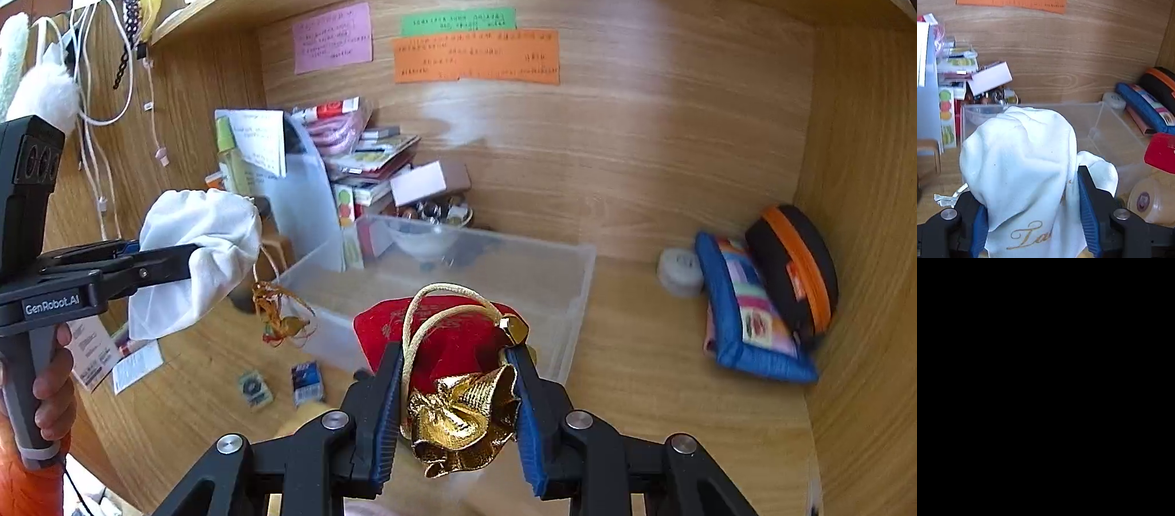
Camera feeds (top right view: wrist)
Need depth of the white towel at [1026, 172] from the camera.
Maybe 3.6 inches.
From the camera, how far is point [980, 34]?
Somewhere near 14.4 inches.
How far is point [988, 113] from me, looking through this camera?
Maybe 13.5 inches.
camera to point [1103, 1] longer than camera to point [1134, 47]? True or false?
false
